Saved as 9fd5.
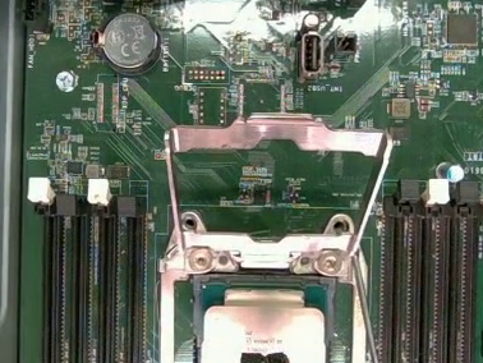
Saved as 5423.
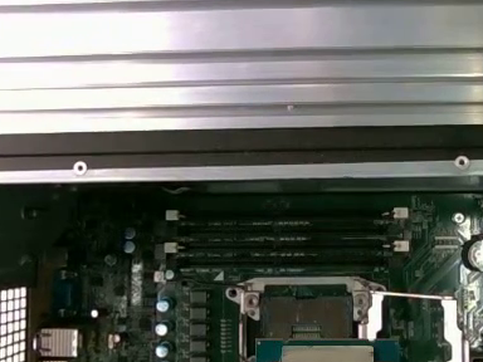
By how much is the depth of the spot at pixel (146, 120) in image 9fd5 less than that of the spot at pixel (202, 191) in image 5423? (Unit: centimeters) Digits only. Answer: 14.8
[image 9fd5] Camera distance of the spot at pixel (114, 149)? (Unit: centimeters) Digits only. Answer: 18.7
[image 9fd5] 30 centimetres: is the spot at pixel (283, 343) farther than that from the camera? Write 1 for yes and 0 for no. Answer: 0
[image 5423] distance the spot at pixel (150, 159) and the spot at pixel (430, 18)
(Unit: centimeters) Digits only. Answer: 25.9
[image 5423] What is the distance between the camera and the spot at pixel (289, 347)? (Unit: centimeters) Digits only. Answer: 15.3
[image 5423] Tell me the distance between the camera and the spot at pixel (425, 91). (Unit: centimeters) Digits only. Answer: 34.5
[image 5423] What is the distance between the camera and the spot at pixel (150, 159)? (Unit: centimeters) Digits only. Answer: 18.6
